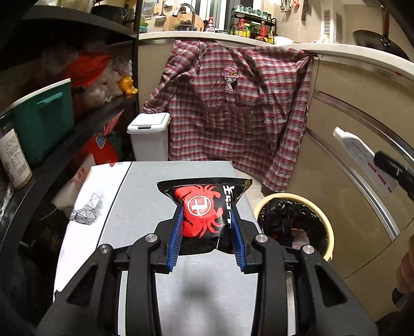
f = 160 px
Can you tell how far pixel 261,209 is from the camera?
Answer: roughly 42.8 centimeters
ok so pixel 152,128 and the table at 181,297, which one is further away from the camera in this shot
Answer: pixel 152,128
Who's farther from the camera here, pixel 165,219 or pixel 277,168?
Answer: pixel 277,168
Quick one: pixel 320,219 nearer the lens than pixel 310,170? Yes or no?
Answer: yes
Estimate how far from the lens pixel 143,165 is.
Answer: roughly 50.0 centimeters
How far would I have to move to get from the table at 181,297 to pixel 143,165 in a straight line?
Answer: roughly 41.1 centimeters
